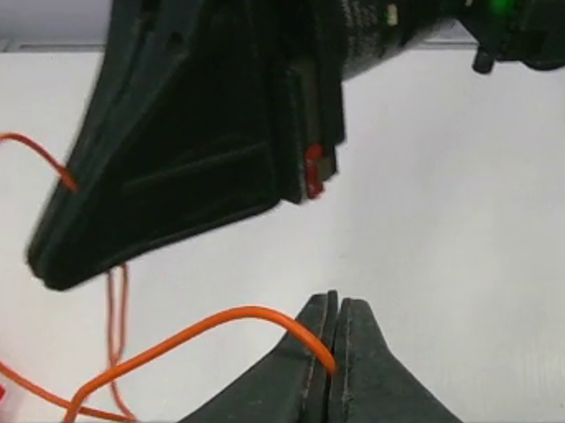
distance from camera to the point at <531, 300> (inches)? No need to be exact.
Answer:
19 in.
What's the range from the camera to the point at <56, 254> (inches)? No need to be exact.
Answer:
8 in.
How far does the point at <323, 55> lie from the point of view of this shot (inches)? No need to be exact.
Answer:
8 in.
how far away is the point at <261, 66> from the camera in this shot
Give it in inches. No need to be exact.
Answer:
8 in.
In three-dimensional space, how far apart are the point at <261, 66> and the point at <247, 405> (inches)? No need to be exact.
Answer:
5 in.
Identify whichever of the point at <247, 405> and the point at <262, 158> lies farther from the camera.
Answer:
The point at <262, 158>.
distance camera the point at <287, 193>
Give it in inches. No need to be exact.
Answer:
9 in.
